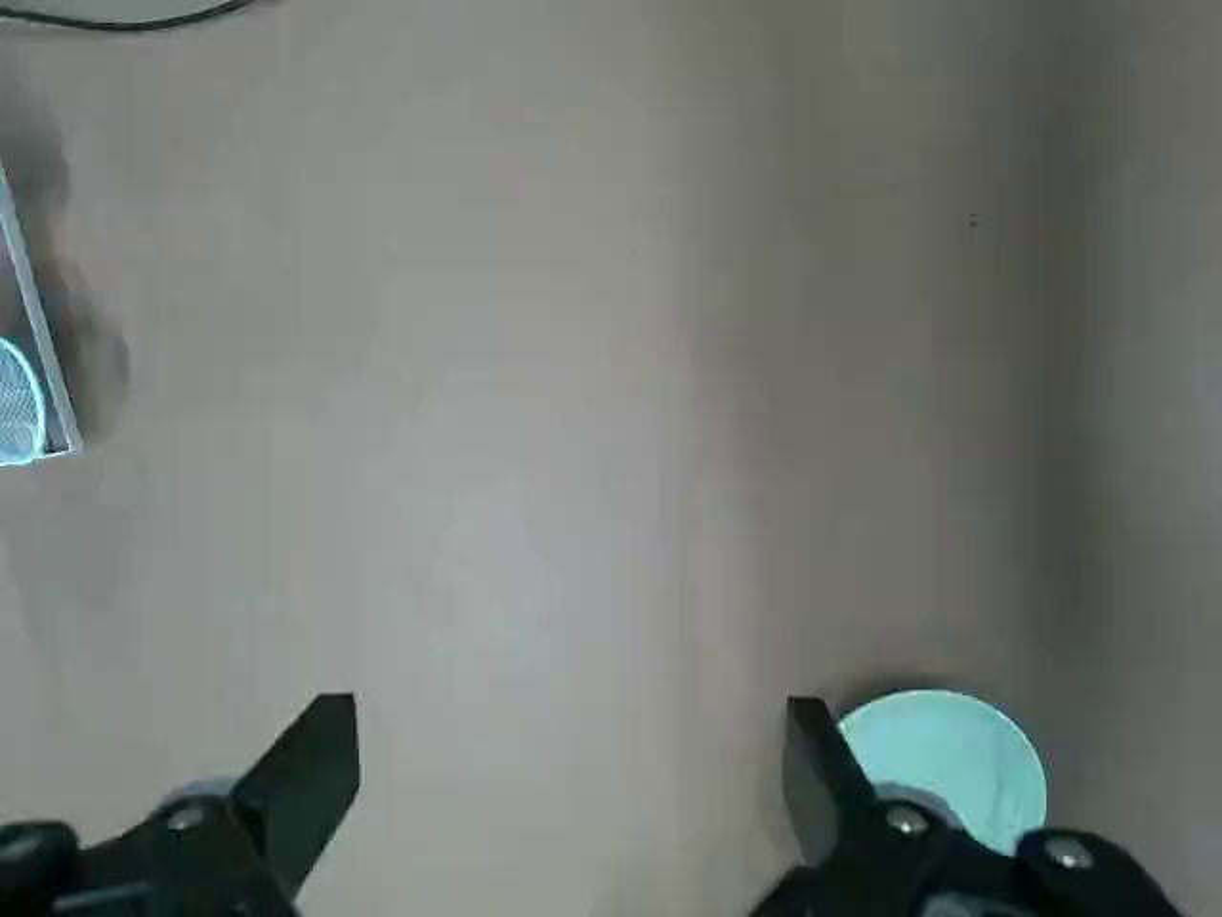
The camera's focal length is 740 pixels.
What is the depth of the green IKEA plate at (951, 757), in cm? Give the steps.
True size ≈ 16.9 cm
Edges: (855, 709), (1047, 803)
Size in pixels = √((1047 − 855)² + (803 − 709)²) = 214 px
Distance = focal length × true size / size in pixels = 740 × 16.9 / 214 = 58.4 cm
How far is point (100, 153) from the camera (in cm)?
56.7
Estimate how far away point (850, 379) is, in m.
0.574
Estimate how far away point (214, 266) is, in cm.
57.8
